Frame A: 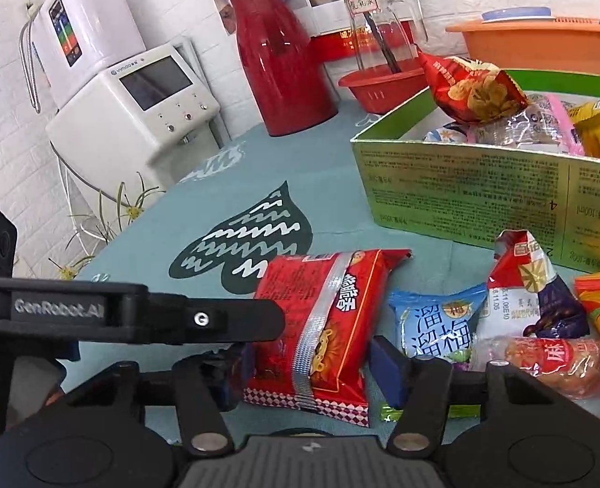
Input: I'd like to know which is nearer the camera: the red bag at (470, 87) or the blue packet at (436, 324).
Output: The blue packet
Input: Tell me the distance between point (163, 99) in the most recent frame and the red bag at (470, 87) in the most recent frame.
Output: 25.0 in
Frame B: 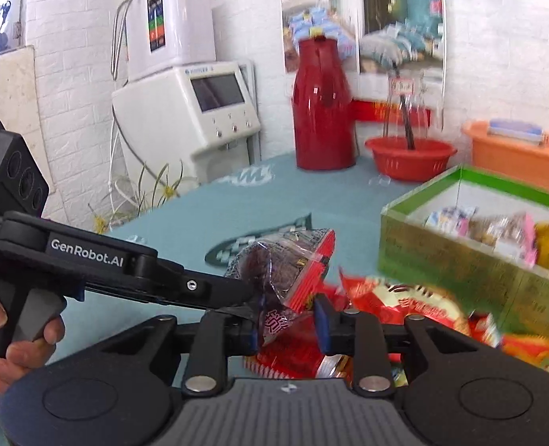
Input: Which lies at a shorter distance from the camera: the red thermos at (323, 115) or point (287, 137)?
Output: The red thermos at (323, 115)
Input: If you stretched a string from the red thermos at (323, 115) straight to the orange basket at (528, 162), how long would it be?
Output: 15.8 in
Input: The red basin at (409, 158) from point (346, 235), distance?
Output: 8.6 in
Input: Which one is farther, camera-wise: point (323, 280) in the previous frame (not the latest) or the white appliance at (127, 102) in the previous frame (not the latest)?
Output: The white appliance at (127, 102) in the previous frame (not the latest)
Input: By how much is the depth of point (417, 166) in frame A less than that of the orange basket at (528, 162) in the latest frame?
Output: 3.3 in
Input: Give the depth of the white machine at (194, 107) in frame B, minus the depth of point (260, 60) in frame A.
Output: 4.9 in
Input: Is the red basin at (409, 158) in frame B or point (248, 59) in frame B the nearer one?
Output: The red basin at (409, 158) in frame B
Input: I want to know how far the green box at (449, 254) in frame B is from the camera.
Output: 8.0 in
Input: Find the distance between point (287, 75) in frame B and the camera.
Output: 27.5 in
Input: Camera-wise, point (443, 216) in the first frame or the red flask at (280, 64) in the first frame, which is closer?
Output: Point (443, 216) in the first frame
